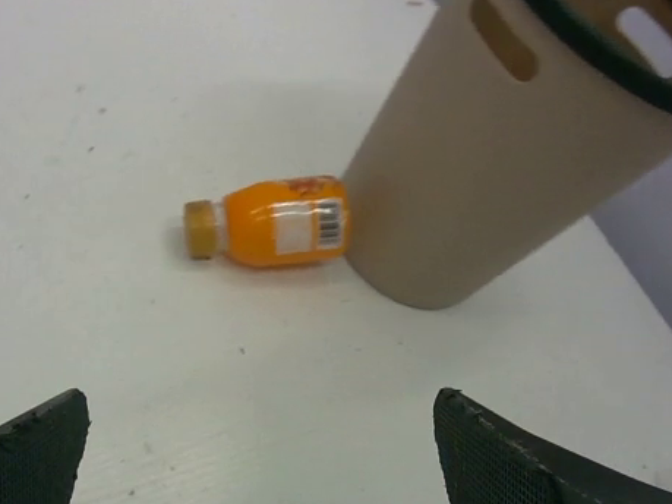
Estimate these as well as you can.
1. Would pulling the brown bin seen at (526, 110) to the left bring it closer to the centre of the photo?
Yes
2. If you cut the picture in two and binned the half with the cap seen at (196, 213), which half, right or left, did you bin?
Left
